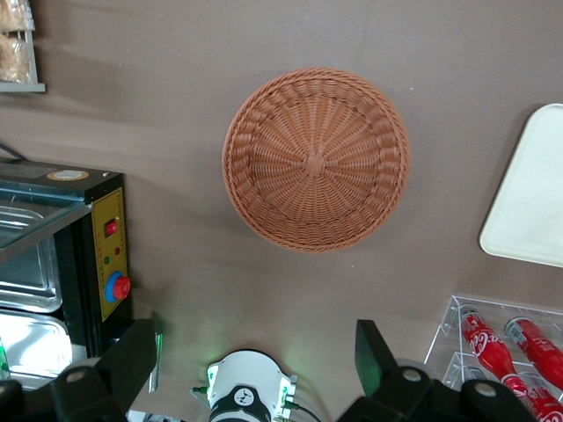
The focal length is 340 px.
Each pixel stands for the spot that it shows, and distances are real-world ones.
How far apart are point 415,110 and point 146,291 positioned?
61.3 centimetres

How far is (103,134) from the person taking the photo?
1.944 feet

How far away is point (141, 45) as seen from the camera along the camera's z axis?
537 mm

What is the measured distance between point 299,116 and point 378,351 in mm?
477

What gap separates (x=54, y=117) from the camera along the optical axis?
23.11 inches

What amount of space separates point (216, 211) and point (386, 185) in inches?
11.91

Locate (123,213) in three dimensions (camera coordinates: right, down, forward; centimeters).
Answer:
(-30.3, -0.5, 64.2)

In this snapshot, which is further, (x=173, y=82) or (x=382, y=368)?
(x=173, y=82)

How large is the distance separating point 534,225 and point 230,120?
55.5 cm

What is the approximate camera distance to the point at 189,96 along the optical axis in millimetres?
560

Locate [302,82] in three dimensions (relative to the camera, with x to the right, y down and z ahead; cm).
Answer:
(2.7, -19.6, 50.1)

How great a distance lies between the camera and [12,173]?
53.7 centimetres

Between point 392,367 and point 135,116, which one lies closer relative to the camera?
point 392,367

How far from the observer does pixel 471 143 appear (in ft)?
1.82

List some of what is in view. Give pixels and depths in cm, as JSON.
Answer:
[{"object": "basket", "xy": [318, 160], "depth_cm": 56.9}, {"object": "tray", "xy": [532, 207], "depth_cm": 58.1}]

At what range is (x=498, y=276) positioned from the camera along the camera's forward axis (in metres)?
0.64

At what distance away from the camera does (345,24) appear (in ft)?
1.66

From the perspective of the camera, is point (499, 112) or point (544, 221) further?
point (544, 221)
